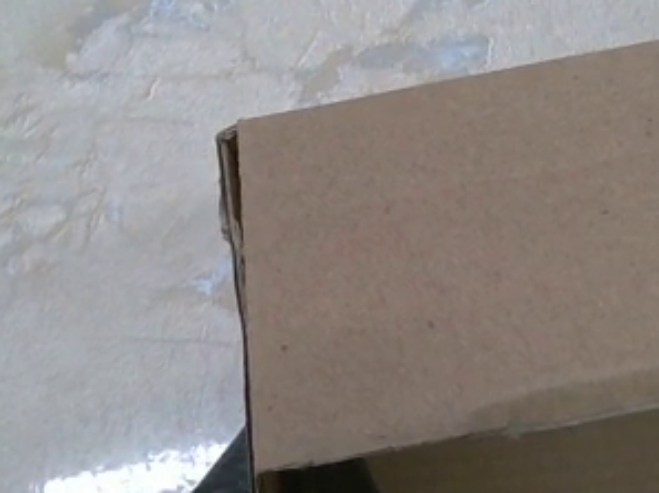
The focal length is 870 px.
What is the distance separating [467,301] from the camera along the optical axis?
0.298 feet

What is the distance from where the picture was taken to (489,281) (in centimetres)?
9.1

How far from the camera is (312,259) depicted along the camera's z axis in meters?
0.098

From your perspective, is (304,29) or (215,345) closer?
(215,345)

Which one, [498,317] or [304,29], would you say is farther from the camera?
[304,29]

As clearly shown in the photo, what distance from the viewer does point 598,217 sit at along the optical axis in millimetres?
92

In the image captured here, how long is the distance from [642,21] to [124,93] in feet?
0.427

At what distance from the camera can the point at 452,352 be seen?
8.8 cm

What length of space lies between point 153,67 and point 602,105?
0.502 feet

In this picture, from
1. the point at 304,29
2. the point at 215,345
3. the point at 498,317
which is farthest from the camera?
the point at 304,29

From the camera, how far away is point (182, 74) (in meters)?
0.226

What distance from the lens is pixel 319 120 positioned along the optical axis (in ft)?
0.355

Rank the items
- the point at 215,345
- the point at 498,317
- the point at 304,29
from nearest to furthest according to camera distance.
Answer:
the point at 498,317
the point at 215,345
the point at 304,29

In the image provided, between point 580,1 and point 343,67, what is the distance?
60mm

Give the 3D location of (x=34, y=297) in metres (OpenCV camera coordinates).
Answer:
(-0.073, 0.013, 0.215)

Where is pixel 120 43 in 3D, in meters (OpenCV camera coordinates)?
(-0.055, -0.053, 0.233)

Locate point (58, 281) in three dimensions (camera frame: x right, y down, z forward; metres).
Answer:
(-0.067, 0.009, 0.215)

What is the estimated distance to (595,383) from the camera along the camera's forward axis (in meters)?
0.083

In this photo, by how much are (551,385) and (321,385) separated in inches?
0.92

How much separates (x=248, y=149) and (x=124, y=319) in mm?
112

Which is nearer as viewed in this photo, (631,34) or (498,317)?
(498,317)

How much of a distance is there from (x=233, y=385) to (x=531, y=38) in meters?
0.110

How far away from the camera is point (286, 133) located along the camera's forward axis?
108 mm
